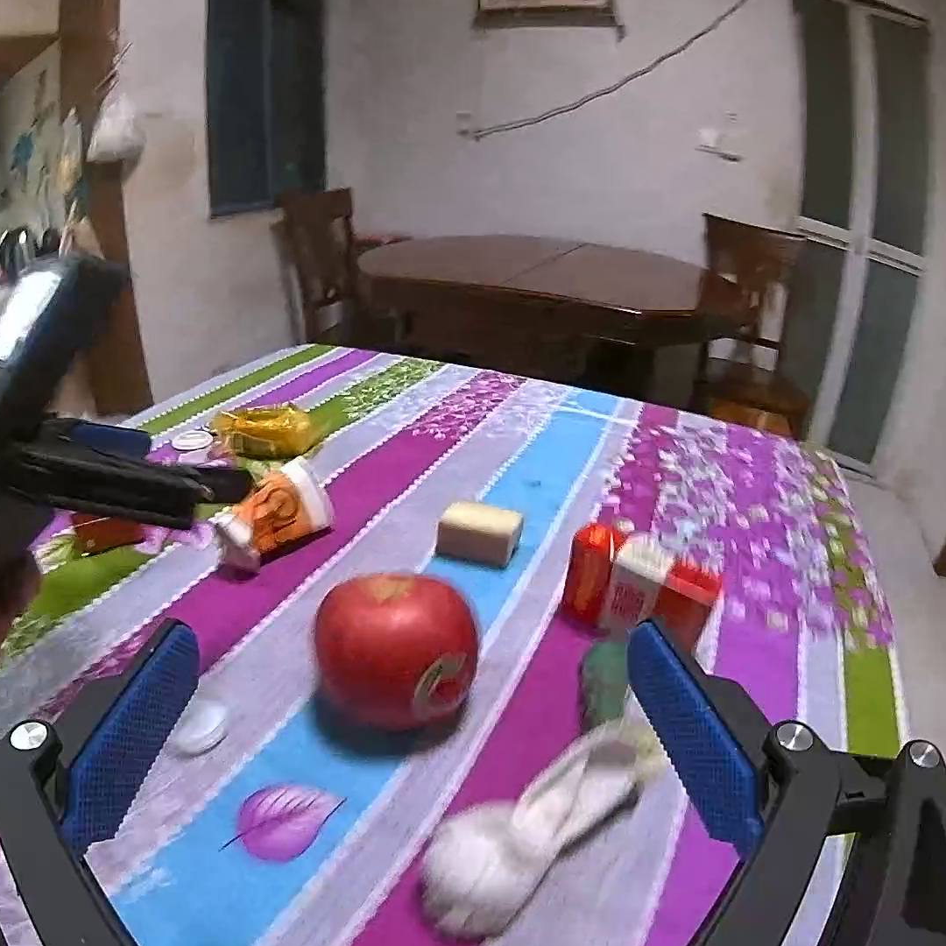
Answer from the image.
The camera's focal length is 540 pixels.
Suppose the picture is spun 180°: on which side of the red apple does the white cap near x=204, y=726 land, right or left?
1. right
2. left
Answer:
1
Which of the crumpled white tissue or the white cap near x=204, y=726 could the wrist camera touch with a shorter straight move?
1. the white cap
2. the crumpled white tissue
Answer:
2
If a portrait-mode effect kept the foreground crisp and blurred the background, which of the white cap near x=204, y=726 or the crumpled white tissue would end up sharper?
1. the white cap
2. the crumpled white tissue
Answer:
2
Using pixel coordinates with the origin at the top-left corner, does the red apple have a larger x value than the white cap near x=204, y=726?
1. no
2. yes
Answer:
2
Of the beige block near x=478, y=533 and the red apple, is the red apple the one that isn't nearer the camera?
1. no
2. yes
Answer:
1
